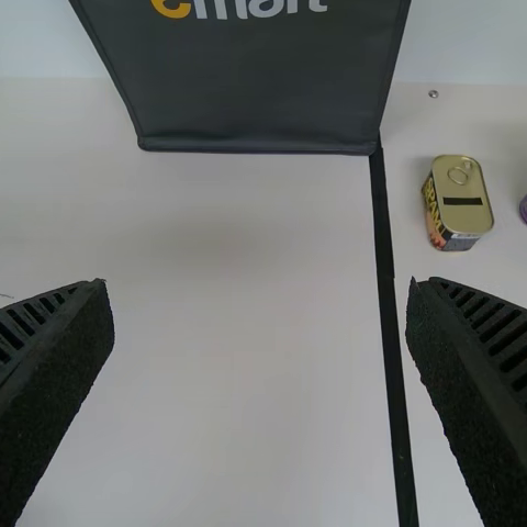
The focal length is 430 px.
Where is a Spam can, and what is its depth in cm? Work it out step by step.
Position in the image: (459, 213)
Endpoints: (450, 155), (464, 251)
Apparent span = √((464 − 450)² + (251 − 155)²) = 97 px
Physical span ≈ 11.0 cm
Distance = focal length × physical span ÷ apparent span = 430 × 11.0 ÷ 97 = 48.8 cm
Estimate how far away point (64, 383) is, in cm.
8.8
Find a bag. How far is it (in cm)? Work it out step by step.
Position in the image: (215, 76)
Endpoints: (112, 77), (391, 77)
Apparent span = 391 − 112 = 279 px
Physical span ≈ 29.3 cm
Distance = focal length × physical span ÷ apparent span = 430 × 29.3 ÷ 279 = 45.2 cm
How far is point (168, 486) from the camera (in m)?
0.386
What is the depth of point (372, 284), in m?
0.472
